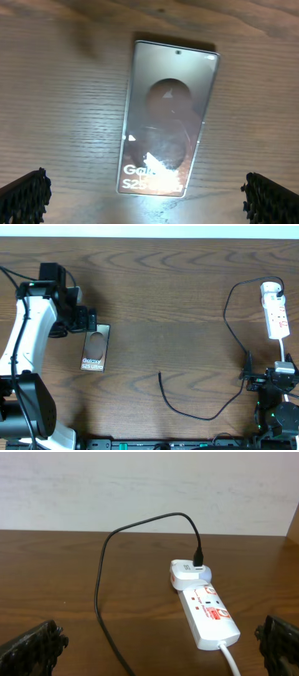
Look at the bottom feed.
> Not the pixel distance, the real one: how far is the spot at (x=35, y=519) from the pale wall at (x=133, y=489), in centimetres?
29.1 centimetres.
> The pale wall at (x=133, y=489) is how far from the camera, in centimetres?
55.8 centimetres.
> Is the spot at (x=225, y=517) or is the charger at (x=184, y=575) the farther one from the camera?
The spot at (x=225, y=517).
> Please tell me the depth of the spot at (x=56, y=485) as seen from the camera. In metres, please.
0.539 metres.
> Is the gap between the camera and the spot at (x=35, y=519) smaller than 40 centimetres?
No.
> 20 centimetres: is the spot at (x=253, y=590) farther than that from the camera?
Yes.
